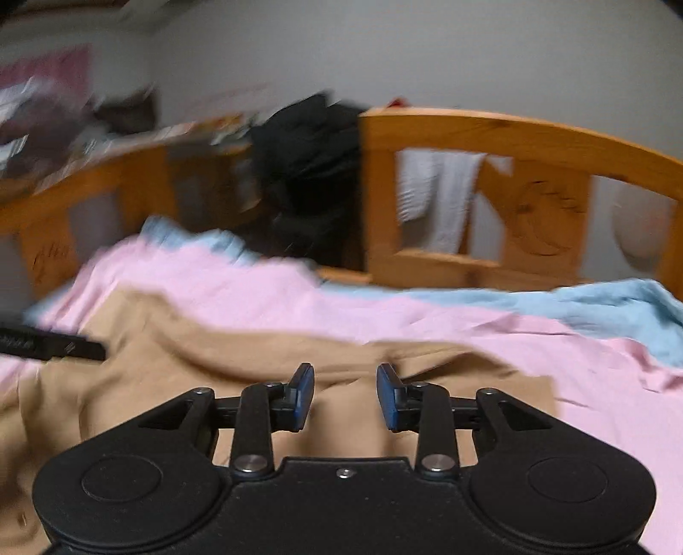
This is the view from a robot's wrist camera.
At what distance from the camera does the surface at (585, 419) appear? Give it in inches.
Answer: 7.3
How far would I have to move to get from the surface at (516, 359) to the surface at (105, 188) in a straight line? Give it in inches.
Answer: 30.1
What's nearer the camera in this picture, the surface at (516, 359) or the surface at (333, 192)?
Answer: surface at (516, 359)
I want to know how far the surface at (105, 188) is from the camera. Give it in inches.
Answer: 20.1
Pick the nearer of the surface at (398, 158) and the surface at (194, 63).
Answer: surface at (398, 158)
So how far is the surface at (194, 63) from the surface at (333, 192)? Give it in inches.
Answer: 101.5
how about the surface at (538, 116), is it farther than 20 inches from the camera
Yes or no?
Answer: Yes
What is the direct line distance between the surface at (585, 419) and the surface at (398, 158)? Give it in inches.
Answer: 14.3
